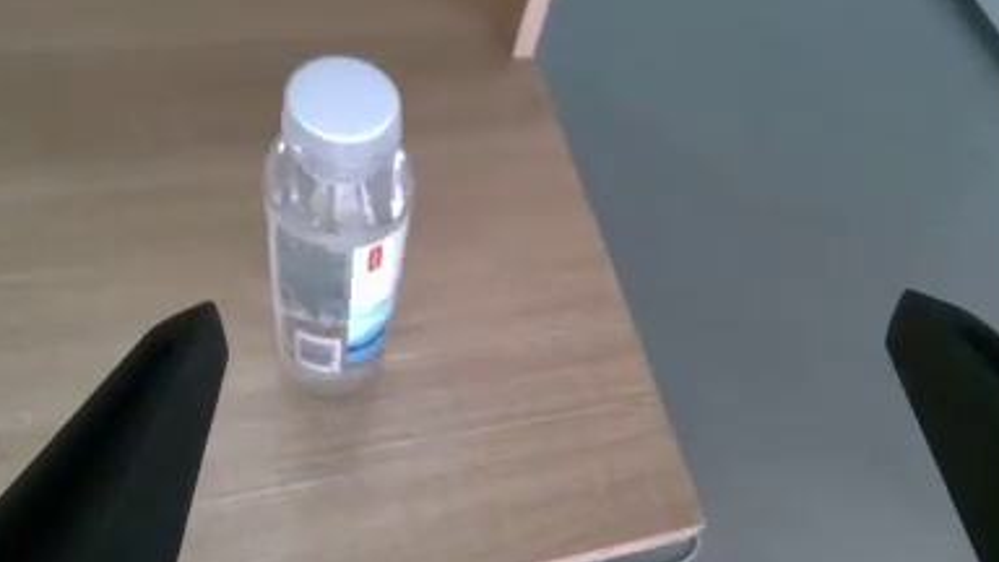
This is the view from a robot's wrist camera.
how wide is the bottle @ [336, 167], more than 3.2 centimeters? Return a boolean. True
